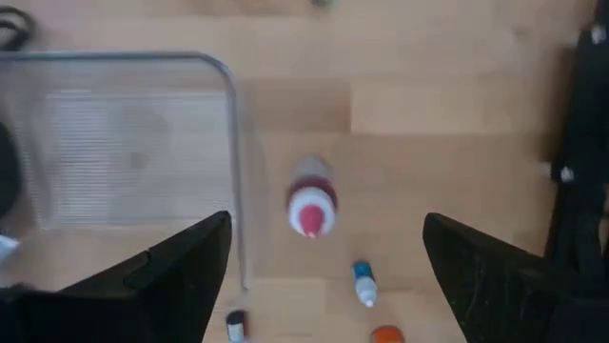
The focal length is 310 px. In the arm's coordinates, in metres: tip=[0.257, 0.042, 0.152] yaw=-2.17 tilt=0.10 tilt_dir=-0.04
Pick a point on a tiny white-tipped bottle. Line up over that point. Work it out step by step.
Tiny white-tipped bottle: pixel (366, 290)
Spot straight below the gripper: (326, 140)
Offset right in the picture ≈ 0.037 m
Offset up in the picture ≈ -0.122 m
Picture right, in the arm's axes = (cos(yaw), sin(yaw)) = (cos(-2.17), sin(-2.17)) = (-0.564, -0.826)
Picture up, in the arm's axes = (-sin(yaw), cos(yaw)) = (0.826, -0.564)
Move = offset right × picture right + offset up × picture up = 0.037 × (-0.564, -0.826) + (-0.122) × (0.826, -0.564) = (-0.122, 0.038) m
New position = tip + move = (0.257, 0.042) + (-0.122, 0.038) = (0.135, 0.080) m
Length of the move = √((-0.122)² + 0.038²) = 0.128 m
Lined up before the move (within 0.02 m)? 0.128 ≥ 0.02, so no
